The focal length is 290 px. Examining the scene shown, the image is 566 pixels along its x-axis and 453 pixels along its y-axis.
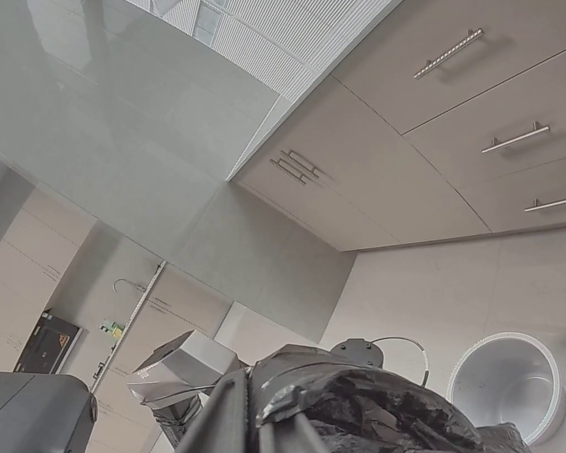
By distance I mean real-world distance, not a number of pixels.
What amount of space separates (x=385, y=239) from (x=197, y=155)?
87.4 cm

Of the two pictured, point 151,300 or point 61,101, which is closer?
point 61,101

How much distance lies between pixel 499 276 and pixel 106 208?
141.9 cm

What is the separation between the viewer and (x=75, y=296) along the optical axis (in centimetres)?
240.1

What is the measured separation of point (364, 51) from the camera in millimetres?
494

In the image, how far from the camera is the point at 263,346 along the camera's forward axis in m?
1.788

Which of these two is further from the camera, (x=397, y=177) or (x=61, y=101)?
(x=61, y=101)

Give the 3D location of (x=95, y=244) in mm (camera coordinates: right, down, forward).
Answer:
(-1888, 185, 2552)

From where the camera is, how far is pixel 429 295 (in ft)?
3.296

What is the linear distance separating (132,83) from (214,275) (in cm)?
94.9

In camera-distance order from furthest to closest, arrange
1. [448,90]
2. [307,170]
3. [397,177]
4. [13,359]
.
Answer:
[13,359] → [307,170] → [397,177] → [448,90]

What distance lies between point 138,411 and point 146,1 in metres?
3.162

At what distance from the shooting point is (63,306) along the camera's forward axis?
2329mm

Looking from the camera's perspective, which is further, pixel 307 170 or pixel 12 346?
pixel 12 346

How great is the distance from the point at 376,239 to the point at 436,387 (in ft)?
1.990

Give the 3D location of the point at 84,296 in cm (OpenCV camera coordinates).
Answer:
(-197.0, 71.0, 243.7)

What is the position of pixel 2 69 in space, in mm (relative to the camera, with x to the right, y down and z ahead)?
(-1264, -736, 845)

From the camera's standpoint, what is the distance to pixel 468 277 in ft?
2.952

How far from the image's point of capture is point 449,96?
0.497 m

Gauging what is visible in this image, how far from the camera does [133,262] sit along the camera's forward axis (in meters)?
2.685

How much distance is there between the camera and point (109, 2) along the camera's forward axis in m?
1.105

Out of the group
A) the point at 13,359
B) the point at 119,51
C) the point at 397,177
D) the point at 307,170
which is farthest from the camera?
the point at 13,359

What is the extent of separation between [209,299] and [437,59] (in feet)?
8.542
